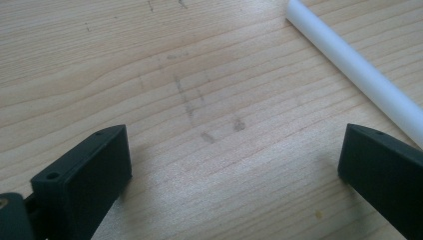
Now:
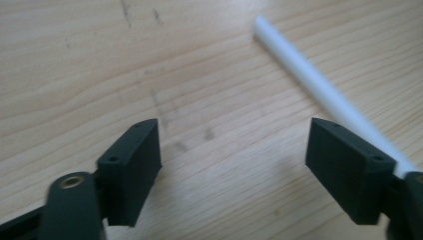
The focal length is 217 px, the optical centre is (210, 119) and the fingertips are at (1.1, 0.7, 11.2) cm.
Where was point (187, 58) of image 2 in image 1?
[213, 43]
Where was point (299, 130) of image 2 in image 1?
[341, 122]
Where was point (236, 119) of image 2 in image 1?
[269, 108]
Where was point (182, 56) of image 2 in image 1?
[207, 40]
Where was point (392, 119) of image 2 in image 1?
out of view
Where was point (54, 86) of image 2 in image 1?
[73, 70]
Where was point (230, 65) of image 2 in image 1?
[261, 50]
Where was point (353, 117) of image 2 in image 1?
[407, 109]
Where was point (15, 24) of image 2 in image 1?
[36, 8]
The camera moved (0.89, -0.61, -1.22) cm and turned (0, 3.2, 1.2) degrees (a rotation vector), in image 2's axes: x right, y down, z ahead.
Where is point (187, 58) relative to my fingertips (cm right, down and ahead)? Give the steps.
Same point in image 1: (213, 43)
Lens distortion: small
Corrected for the turn = (213, 43) rotated by (0, -3.2, -1.2) degrees = (199, 43)
Shift in y = 43 - 58 = -15 px
Pixels from centre = 43 - 119 = -76 px
Depth = (focal length * move down - pixels from centre * move ahead) / shift = (217 * (-0.61) - (-76) * (-1.22)) / (-15) = (-132.37 - 92.72) / (-15) = -225.09 / (-15) = 15.0 cm
Right of the camera = (x - centre x) * depth / focal length = (187 - 210) * 15.0 / 217 = -1.6 cm
Down from the camera = (y - centre y) * depth / focal length = (58 - 119) * 15.0 / 217 = -4.2 cm
From the fingertips = (right, down, depth) - fingertips = (-1.6, -4.2, 15.0) - (1.1, 0.7, 11.2) = (-2.7, -4.9, 3.8) cm
If I closed now, would that point be between the fingertips? no
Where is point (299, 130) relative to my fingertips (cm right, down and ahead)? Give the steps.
Same point in image 1: (341, 122)
Lens distortion: small
Corrected for the turn = (341, 122) rotated by (0, -3.2, -1.2) degrees = (325, 119)
Shift in x = 325 - 299 = 26 px
Pixels from centre = 325 - 210 = 115 px
Depth = (focal length * move right - pixels from centre * move ahead) / shift = (217 * 0.89 - 115 * (-1.22)) / 26 = (193.13 - (-140.3)) / 26 = 333.43 / 26 = 12.8 cm
Right of the camera = (x - centre x) * depth / focal length = (299 - 210) * 12.8 / 217 = 5.2 cm
Down from the camera = (y - centre y) * depth / focal length = (130 - 119) * 12.8 / 217 = 0.6 cm
From the fingertips = (right, down, depth) - fingertips = (5.2, 0.6, 12.8) - (1.1, 0.7, 11.2) = (4.1, -0.1, 1.6) cm
If I closed now, would that point be between the fingertips? no
